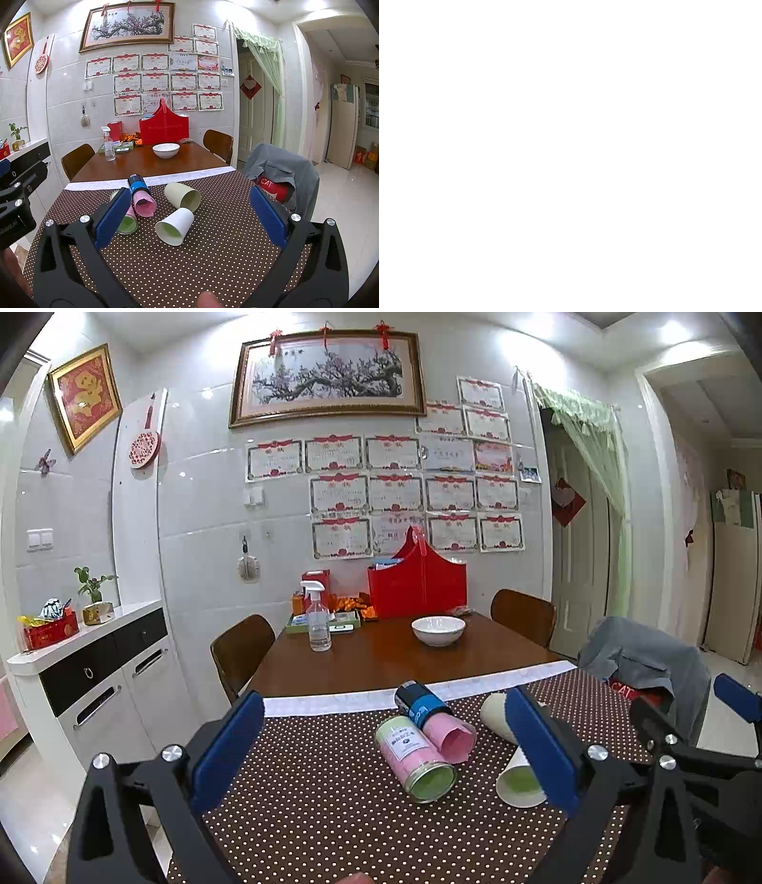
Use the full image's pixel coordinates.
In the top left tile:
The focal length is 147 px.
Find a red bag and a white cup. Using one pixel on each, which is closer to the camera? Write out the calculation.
Red bag: at (163, 127), depth: about 117.5 cm
White cup: at (175, 225), depth: about 27.7 cm
Compare the depths: 27.7 < 117.5
Closer to the camera: white cup
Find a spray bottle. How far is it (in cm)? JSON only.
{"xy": [108, 148], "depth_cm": 82.1}
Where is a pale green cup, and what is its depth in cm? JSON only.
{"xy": [183, 196], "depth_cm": 37.6}
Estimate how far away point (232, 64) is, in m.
1.415
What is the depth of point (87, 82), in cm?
103.6
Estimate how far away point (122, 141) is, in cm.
115.9
